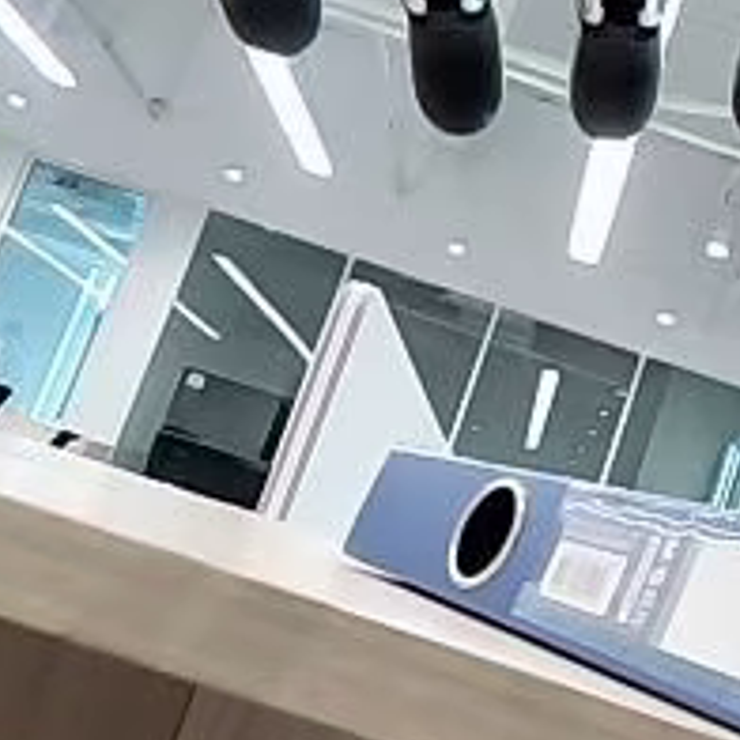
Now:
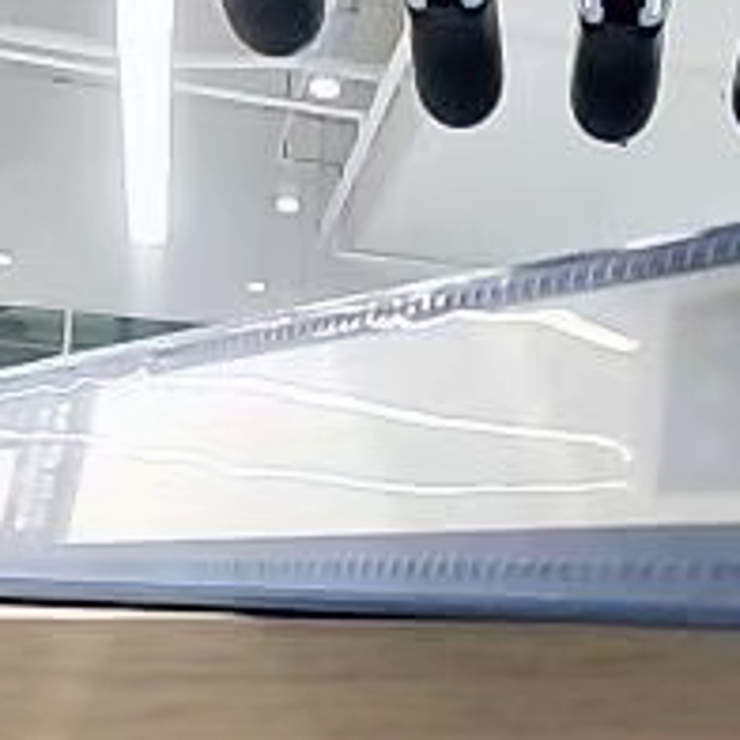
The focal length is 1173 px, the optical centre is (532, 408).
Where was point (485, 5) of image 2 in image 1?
on the gripper
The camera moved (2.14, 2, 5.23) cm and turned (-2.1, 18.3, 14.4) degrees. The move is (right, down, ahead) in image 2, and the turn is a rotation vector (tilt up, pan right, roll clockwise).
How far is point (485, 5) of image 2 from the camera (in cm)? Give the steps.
In image 1: it moves with the camera, so can't triangulate
Depth ≈ 16.4 cm
